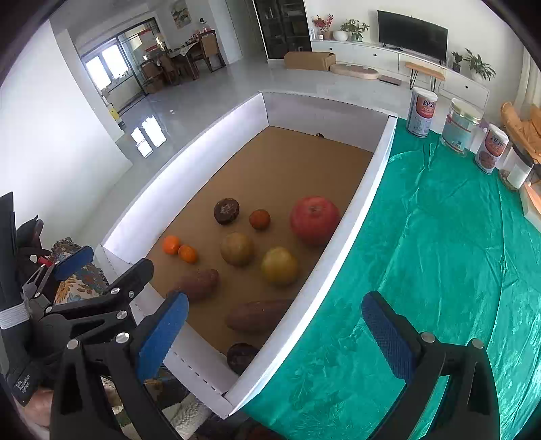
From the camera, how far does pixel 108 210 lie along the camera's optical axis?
1.360m

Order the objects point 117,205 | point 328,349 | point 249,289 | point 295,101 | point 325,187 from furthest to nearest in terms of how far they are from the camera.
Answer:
point 117,205
point 295,101
point 325,187
point 249,289
point 328,349

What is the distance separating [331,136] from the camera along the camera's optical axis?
1.319ft

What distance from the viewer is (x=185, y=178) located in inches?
14.02

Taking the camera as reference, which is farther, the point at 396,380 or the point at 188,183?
the point at 188,183

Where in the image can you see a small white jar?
[519,169]

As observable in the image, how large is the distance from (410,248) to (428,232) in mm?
51

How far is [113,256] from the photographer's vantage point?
264 millimetres

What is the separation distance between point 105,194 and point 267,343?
209.6 centimetres

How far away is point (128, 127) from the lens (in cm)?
244.4

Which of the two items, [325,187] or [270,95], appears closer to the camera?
[325,187]

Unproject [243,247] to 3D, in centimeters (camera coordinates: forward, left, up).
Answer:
(27.6, 4.0, -2.0)

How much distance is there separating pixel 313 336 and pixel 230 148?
38.9cm

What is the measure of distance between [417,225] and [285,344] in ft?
0.912

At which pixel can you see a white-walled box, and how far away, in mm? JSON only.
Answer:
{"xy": [351, 216], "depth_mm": 200}

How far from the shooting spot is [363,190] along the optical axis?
214 mm

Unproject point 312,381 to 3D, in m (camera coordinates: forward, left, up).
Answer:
(0.205, -0.047, -0.183)

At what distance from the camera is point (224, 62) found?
2.995 meters

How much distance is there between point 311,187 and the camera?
0.351 meters
